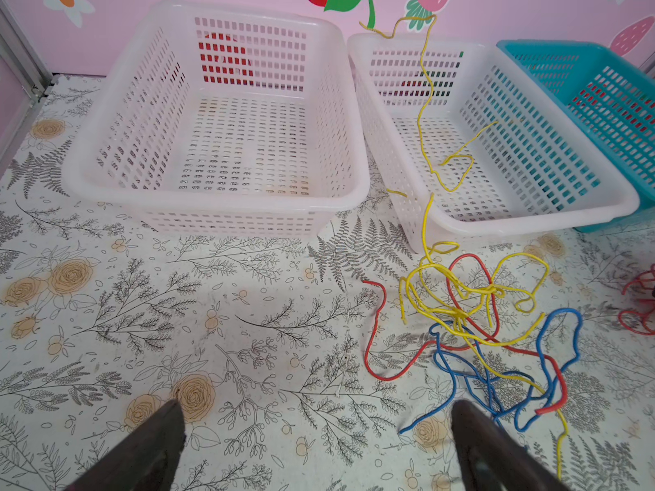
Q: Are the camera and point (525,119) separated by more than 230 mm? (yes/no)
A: Yes.
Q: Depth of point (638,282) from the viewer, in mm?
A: Approximately 394 mm.
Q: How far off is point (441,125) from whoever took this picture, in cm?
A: Approximately 51.6 cm.
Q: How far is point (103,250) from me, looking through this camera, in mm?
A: Approximately 301 mm.
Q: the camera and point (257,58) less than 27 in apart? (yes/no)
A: Yes.
